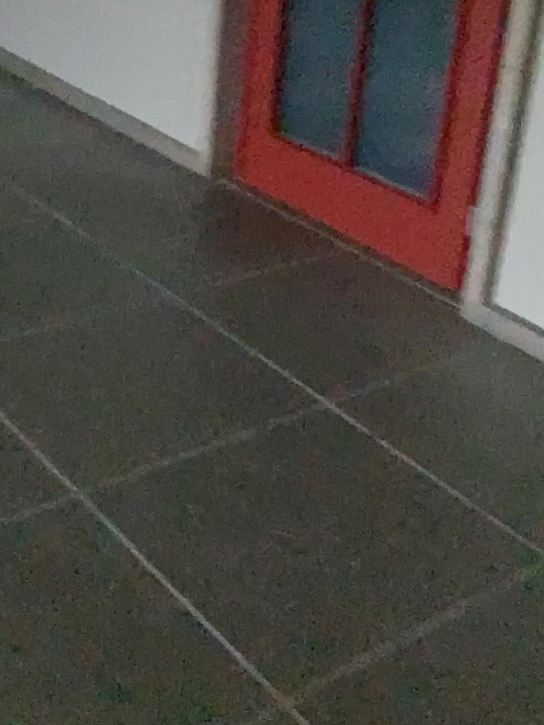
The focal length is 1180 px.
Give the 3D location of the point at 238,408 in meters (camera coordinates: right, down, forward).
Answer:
(-0.08, 0.11, 2.83)

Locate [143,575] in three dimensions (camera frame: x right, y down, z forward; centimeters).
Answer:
(-24, 40, 229)

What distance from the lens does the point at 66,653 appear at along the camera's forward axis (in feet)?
6.85

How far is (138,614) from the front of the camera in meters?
2.19

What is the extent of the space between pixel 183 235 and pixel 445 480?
1394 millimetres

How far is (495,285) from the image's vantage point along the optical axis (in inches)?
128

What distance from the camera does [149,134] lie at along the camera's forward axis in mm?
4404

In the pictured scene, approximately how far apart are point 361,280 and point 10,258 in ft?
3.39

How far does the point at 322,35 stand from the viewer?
12.0ft

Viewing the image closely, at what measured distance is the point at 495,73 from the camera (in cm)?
302

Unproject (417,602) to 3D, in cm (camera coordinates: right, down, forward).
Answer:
(27, 44, 227)

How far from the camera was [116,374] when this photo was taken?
291 centimetres

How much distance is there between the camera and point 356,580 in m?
2.32

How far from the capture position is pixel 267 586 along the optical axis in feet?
7.50
